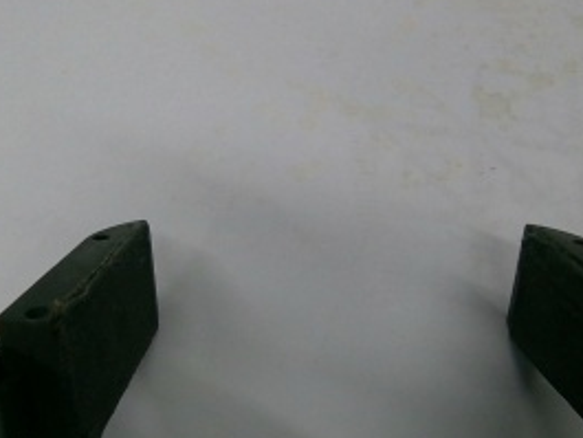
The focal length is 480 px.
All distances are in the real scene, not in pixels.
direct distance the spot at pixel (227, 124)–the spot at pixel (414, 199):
2.1 inches.
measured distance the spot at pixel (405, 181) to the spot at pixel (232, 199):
1.7 inches.
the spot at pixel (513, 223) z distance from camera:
4.5 inches.
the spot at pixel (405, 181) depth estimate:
4.7 inches.
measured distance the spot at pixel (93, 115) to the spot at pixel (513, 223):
4.4 inches.
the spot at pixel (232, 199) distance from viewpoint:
4.6 inches.
